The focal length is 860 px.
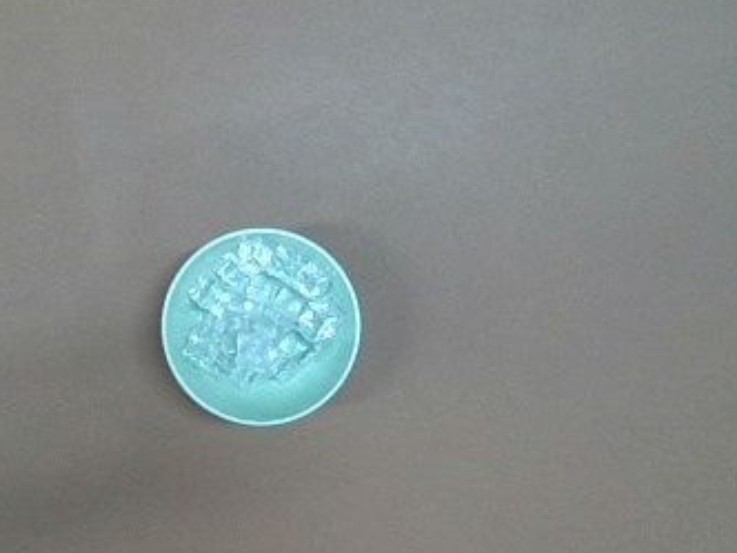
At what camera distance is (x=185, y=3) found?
1.981 ft

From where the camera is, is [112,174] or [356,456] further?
[356,456]

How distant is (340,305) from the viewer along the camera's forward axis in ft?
1.961

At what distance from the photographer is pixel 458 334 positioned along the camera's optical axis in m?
0.647

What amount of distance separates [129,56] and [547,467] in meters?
0.431

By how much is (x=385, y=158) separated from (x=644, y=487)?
1.053ft

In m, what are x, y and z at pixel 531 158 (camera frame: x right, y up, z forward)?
(0.115, 0.083, 0.644)

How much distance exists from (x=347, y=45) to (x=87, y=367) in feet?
0.977

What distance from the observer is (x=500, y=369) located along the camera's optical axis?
0.653 m

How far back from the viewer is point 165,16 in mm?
603

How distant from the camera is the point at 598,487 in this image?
67.1cm

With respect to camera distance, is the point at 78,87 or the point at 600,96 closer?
the point at 78,87

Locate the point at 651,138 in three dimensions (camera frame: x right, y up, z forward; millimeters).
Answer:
(201, 97, 653)

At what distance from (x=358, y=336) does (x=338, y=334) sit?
2.1 cm

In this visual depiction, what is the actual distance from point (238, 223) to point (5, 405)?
8.68 inches

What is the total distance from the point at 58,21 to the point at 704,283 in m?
0.504

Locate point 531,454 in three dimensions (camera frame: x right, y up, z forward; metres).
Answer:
(0.123, -0.136, 0.662)

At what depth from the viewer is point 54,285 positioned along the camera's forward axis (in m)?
0.607

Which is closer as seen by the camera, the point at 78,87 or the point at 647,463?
the point at 78,87

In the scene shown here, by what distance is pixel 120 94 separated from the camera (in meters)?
0.603

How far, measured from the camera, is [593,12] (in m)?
0.641
